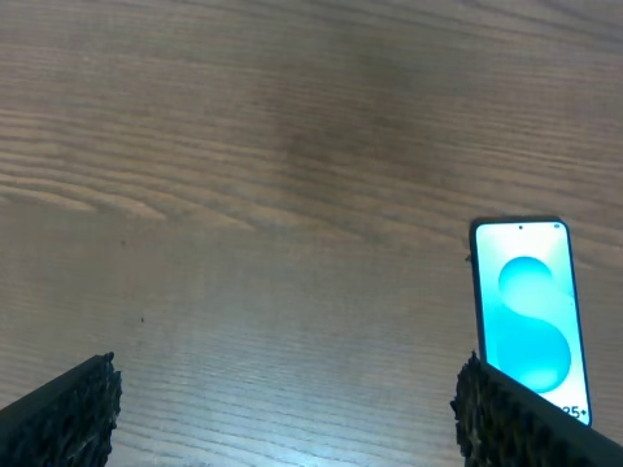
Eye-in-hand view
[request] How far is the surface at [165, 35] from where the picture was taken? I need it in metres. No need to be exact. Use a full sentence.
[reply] From where the picture was taken, the surface at [165, 35] is about 0.37 m away.
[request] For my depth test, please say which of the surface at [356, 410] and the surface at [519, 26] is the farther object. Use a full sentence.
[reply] Ranking the surface at [356, 410] and the surface at [519, 26] by depth, the farther comes out as the surface at [519, 26].
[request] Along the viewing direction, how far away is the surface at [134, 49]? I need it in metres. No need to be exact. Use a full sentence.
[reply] The depth of the surface at [134, 49] is 0.36 m.
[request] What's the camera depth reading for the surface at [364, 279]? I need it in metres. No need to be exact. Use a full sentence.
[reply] Relative to the camera, the surface at [364, 279] sits at a depth of 0.34 m.
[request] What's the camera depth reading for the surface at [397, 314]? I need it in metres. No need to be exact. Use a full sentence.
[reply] Along the camera's viewing axis, the surface at [397, 314] is 0.33 m out.
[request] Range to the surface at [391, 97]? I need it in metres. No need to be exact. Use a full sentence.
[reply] In camera coordinates, the surface at [391, 97] has a depth of 0.36 m.
